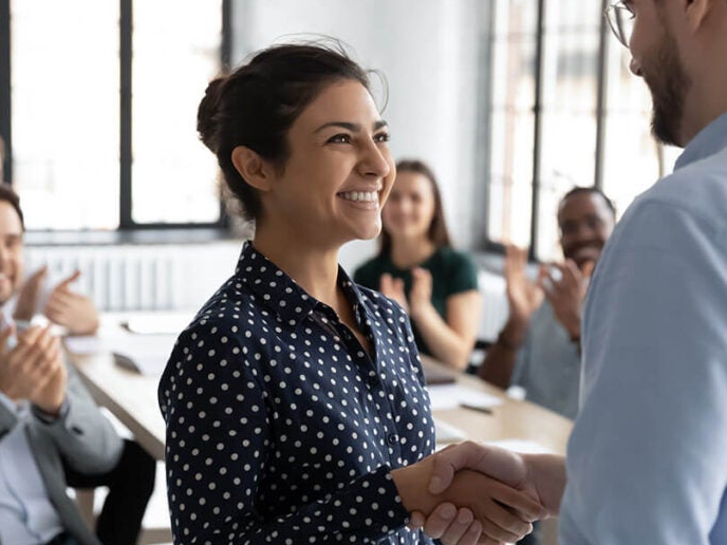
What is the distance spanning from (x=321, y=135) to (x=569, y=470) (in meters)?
0.75

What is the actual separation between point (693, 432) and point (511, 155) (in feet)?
24.8

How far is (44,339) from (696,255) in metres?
2.00

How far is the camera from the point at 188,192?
8992 mm

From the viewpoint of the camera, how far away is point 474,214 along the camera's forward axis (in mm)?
8758

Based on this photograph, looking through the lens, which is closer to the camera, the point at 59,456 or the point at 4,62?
the point at 59,456

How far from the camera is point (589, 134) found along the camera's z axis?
7.56 m

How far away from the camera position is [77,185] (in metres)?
8.77

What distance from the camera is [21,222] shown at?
339cm

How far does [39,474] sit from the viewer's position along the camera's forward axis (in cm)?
296

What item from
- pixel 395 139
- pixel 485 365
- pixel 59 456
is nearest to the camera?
pixel 59 456

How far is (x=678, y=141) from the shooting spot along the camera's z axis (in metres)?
1.15

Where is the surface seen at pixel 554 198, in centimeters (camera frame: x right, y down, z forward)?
(115, -45, 785)

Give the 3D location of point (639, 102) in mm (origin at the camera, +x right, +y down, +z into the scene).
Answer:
(1512, -928, 7113)

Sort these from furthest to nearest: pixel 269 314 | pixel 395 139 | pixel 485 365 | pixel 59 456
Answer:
pixel 395 139
pixel 485 365
pixel 59 456
pixel 269 314

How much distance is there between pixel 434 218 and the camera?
4.61 metres

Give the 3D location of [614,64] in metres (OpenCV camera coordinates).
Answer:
(1.42, -1.18, 7.37)

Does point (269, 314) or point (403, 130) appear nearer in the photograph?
point (269, 314)

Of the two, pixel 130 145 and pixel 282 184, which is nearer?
pixel 282 184

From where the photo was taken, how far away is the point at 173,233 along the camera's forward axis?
29.3 feet

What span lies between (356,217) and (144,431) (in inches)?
59.2

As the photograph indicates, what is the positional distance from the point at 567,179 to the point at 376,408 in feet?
20.4

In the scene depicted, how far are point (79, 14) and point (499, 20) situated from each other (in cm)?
278
